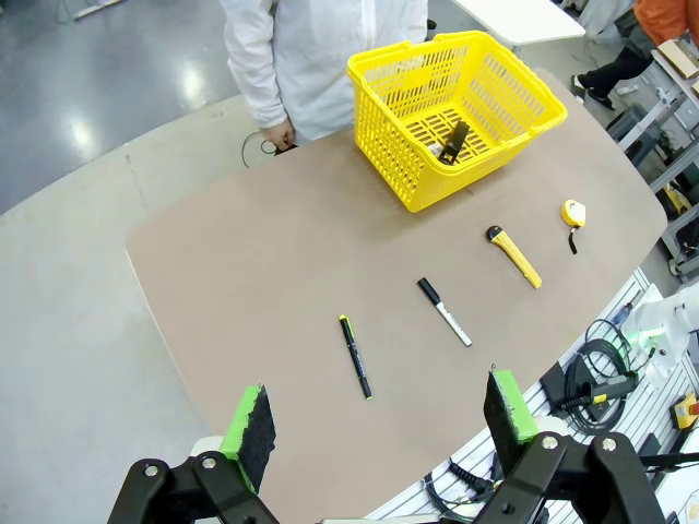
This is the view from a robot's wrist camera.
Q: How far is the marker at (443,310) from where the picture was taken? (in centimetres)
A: around 63.0 centimetres
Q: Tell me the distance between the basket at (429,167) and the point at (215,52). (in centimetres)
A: around 207.0 centimetres
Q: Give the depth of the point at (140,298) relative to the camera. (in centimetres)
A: around 141.0 centimetres
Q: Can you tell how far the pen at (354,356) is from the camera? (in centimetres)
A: around 58.4 centimetres
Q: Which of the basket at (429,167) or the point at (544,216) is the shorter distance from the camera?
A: the basket at (429,167)
